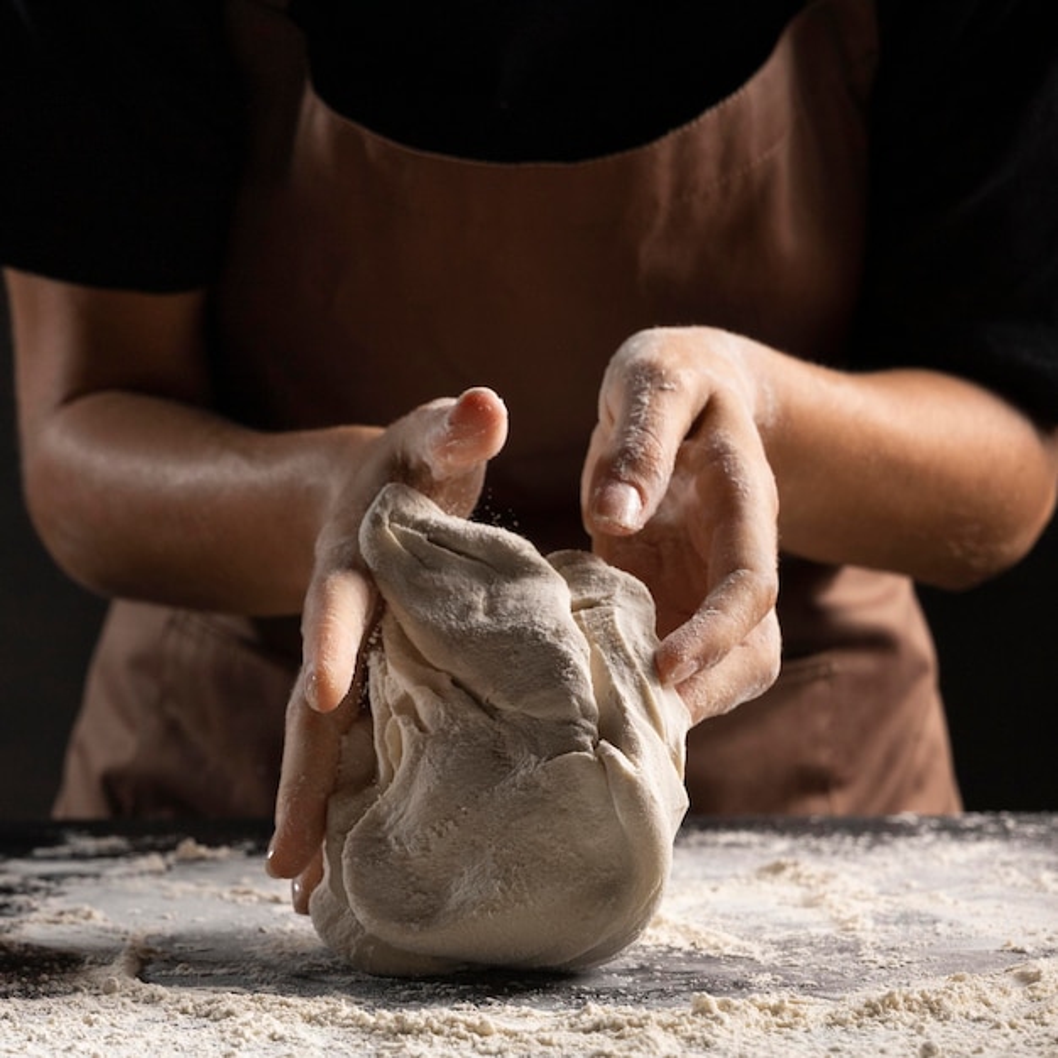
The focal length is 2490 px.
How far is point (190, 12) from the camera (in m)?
1.243
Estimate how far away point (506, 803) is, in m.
0.937
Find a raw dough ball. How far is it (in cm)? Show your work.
Pixel: (501, 756)
Opposite edges: (494, 965), (507, 533)
Span in the image = sqrt((507 - 494)**2 + (965 - 533)**2) = 432 px
Real span ~ 16.5 cm
Distance from the camera = focal length * real span / span in the image = 2490 * 16.5 / 432 = 95.1 cm
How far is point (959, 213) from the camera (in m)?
1.286
